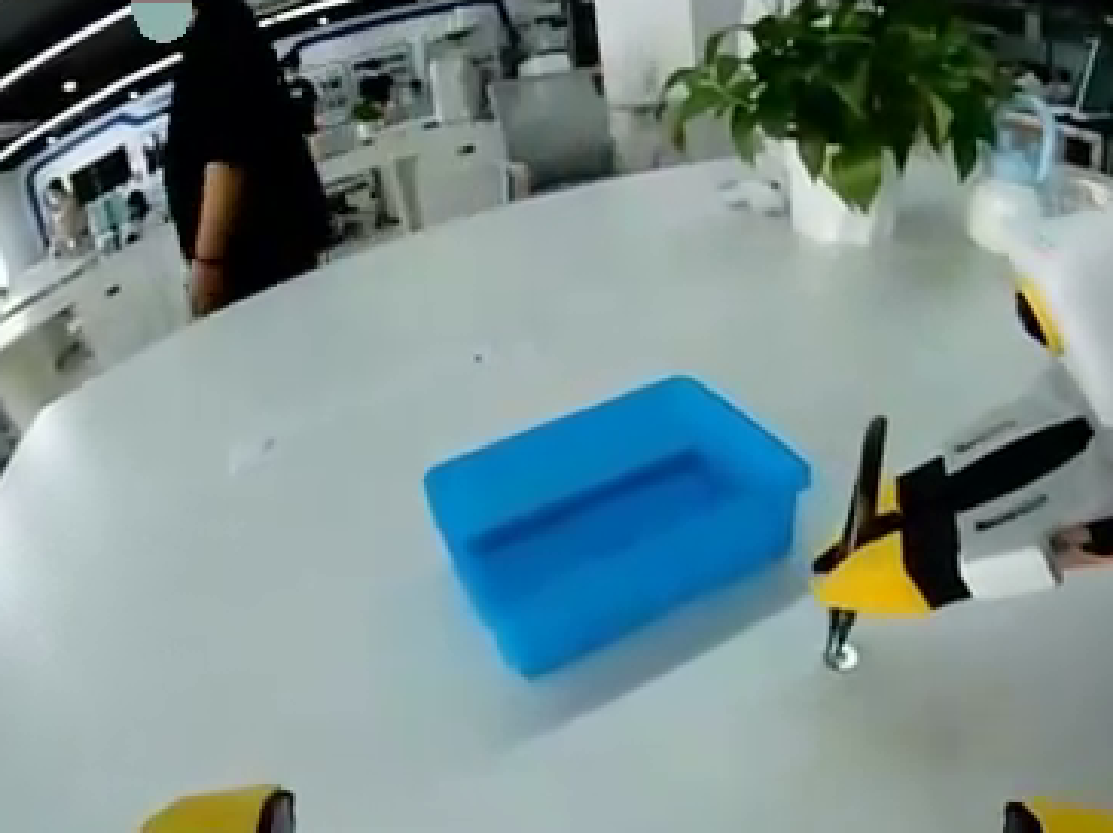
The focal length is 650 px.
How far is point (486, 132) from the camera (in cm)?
215.2
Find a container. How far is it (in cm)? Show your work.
Pixel: (623, 508)
Edge pixels: (464, 582), (769, 436)
Apparent span = √((769 - 464)² + (582 - 436)²) = 338 px
Actual span ≈ 18.3 cm
Depth = focal length · actual span / apparent span = 650 · 18.3 / 338 = 35.2 cm
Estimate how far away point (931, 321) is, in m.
0.537
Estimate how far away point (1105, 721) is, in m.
0.228
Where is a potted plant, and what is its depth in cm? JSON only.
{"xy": [858, 80], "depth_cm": 49.9}
